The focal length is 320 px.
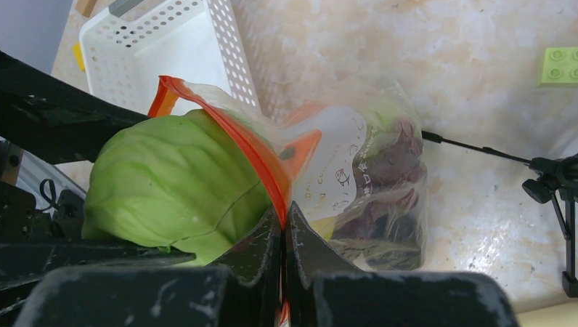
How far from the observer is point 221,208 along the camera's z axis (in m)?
0.124

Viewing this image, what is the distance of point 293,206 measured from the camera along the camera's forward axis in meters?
0.132

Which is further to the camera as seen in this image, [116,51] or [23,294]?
[116,51]

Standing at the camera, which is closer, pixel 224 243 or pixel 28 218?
pixel 224 243

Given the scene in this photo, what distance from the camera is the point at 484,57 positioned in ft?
1.030

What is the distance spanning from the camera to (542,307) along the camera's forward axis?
29.5 cm

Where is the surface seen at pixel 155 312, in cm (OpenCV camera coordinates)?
(-1.3, 1.5, 3.1)

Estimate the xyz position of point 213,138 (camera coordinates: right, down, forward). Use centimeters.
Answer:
(-3.1, -1.0, 12.7)

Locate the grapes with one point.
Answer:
(384, 183)

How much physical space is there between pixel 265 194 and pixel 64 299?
10.8 cm

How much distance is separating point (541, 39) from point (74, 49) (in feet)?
2.196

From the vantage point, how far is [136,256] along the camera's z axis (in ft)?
0.396

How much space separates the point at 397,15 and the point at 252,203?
0.312 m

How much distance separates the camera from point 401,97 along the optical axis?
1.129 ft

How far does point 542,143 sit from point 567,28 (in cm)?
10.9

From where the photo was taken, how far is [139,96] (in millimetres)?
497

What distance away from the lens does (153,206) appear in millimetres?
116
